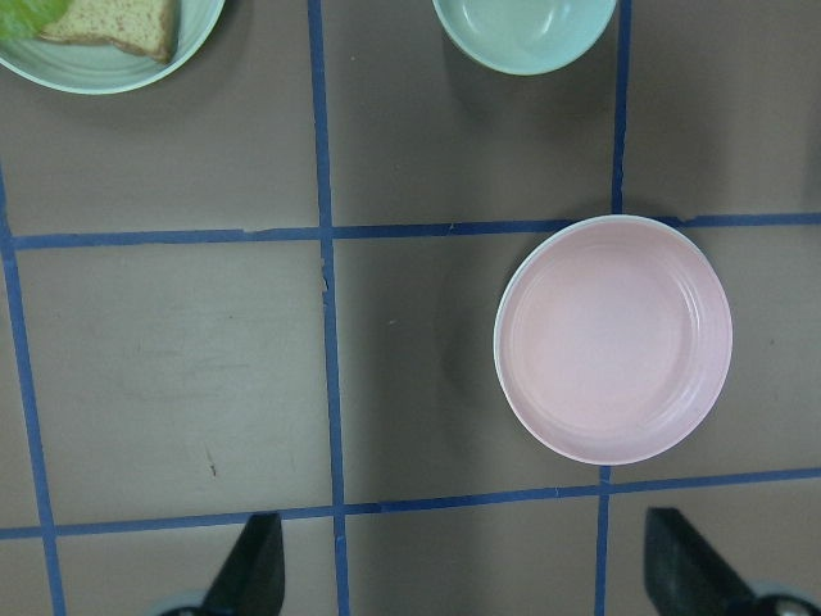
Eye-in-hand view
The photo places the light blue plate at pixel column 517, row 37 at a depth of 457 mm.
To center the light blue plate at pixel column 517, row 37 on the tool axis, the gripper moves 65 mm to the right and 232 mm up.
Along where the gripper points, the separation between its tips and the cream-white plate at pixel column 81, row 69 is 288 mm.
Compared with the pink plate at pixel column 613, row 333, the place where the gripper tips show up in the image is lower.
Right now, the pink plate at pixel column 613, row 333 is 388 mm from the gripper tips.
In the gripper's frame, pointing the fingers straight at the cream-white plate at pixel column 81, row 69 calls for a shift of 254 mm to the left and 199 mm up.
